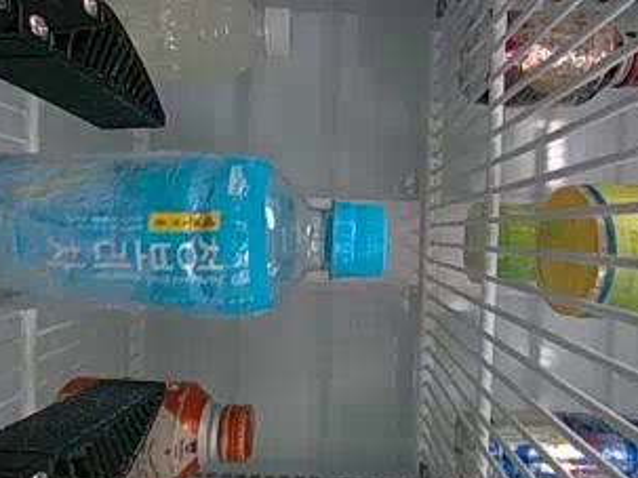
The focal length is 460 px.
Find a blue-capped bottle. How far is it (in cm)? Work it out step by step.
Position in the image: (167, 230)
Endpoints: (165, 309), (173, 153)
Apparent size = √((173 - 165)² + (309 - 153)²) = 156 px
True size ≈ 5.9 cm
Distance = focal length × true size / apparent size = 460 × 5.9 / 156 = 17.4 cm
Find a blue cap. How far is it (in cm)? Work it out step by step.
Position in the image: (359, 224)
Endpoints: (360, 205), (360, 276)
Apparent size = 276 - 205 = 71 px
True size ≈ 2.8 cm
Distance = focal length × true size / apparent size = 460 × 2.8 / 71 = 18.1 cm
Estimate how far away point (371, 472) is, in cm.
45.3
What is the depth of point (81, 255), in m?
0.163
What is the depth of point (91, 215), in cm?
16.1
